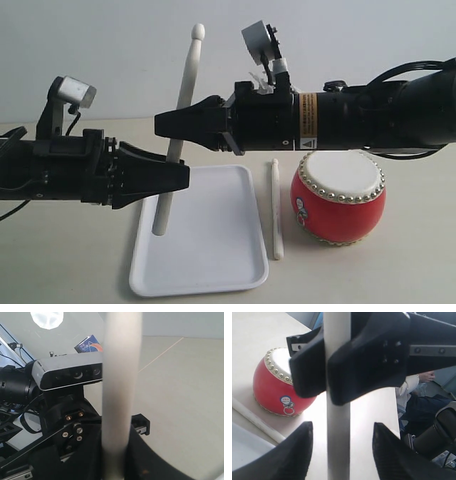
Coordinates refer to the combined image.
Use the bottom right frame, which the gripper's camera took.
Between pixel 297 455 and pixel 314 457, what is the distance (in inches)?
10.74

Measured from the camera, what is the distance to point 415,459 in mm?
74

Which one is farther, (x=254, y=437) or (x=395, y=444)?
(x=254, y=437)

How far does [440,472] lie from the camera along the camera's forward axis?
6.5 cm

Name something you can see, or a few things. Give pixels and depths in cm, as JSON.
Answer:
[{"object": "red drum", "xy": [272, 389], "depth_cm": 31.5}]

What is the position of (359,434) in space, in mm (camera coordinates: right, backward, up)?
(42, -454, -121)

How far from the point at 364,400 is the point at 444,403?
34.33 inches

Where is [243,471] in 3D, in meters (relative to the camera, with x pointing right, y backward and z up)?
(-0.035, -0.062, -0.030)

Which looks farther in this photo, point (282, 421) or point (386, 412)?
point (386, 412)

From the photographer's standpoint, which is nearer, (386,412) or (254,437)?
(254,437)

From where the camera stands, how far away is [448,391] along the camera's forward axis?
3.651 metres

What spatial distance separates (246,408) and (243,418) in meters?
0.018

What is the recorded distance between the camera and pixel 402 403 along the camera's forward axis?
3.631 ft

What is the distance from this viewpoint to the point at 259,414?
34.0 centimetres

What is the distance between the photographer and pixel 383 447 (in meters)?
0.096

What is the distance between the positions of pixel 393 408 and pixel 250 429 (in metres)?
0.518

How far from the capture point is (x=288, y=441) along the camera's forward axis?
88 mm

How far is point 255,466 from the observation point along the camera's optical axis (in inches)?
2.59
